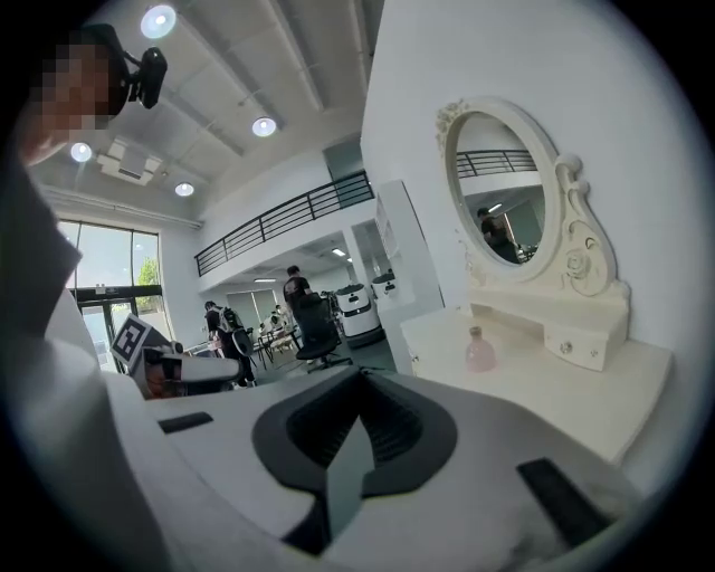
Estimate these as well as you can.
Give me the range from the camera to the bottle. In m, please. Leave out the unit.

0.34

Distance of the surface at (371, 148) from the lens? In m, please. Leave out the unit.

2.13

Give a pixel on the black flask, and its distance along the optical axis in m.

Not in the image

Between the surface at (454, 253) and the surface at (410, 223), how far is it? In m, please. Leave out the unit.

0.62

